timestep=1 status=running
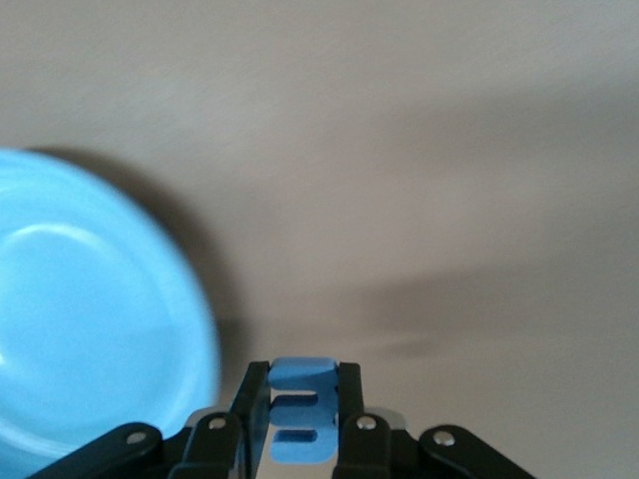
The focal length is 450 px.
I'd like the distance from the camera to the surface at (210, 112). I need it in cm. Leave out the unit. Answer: 21.2
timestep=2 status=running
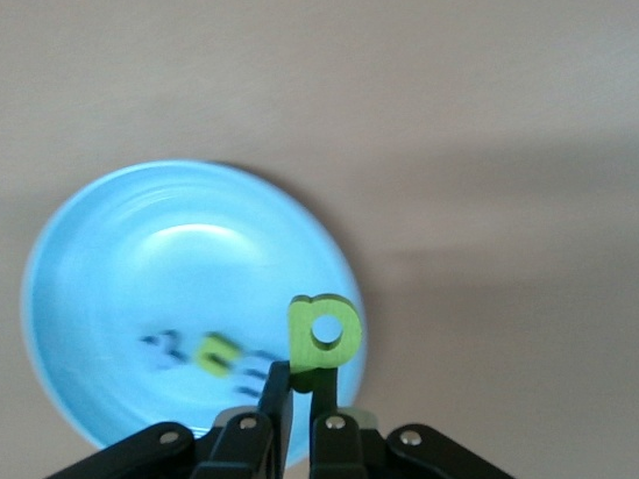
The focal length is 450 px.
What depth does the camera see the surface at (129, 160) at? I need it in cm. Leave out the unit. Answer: 27.0
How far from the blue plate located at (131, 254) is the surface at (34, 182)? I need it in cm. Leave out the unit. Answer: 7.6
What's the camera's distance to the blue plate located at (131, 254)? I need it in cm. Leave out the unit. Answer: 27.6
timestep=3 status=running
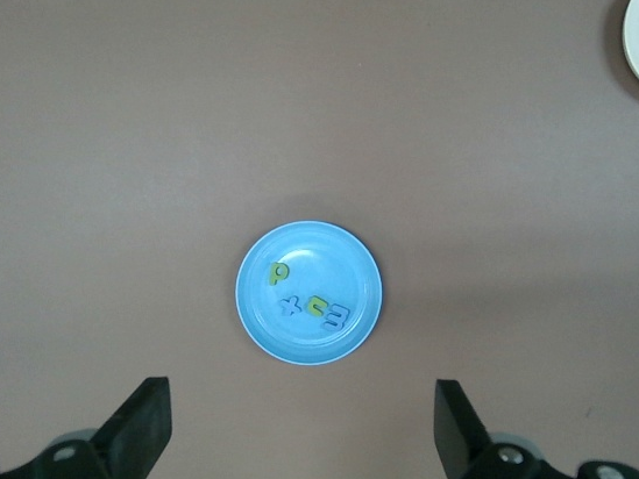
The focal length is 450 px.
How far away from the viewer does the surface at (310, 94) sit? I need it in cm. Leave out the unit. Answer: 62.6
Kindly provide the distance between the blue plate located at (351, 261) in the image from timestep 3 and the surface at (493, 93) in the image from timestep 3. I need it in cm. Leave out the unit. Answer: 30.7
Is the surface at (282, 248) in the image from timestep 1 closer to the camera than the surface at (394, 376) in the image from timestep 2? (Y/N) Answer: Y
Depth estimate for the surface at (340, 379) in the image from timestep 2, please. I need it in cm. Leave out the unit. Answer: 25.7
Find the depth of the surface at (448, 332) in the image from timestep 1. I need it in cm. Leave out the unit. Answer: 22.6
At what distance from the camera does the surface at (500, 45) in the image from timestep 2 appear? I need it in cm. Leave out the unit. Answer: 23.3
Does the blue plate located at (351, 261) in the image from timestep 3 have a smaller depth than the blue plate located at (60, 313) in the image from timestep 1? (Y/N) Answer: N
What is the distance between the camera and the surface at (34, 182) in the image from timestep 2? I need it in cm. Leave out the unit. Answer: 28.0
